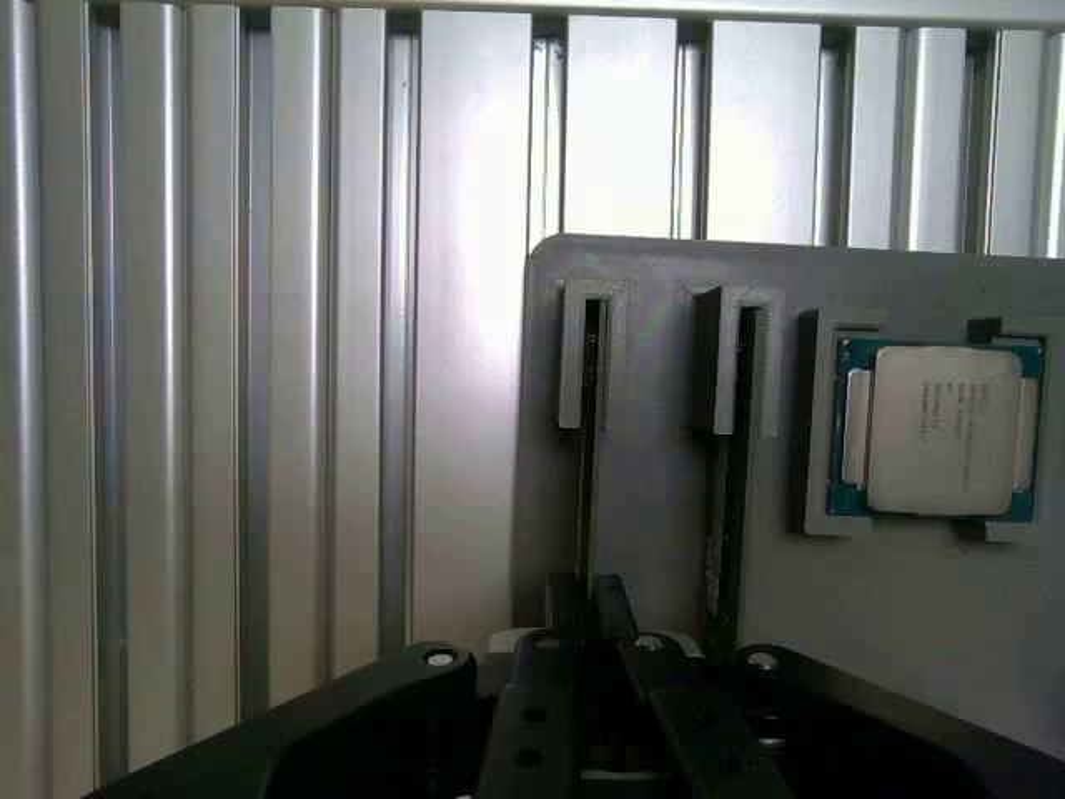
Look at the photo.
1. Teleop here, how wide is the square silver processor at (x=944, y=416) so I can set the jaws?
about 3.8 cm
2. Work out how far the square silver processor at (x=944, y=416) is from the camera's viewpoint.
about 16.2 cm
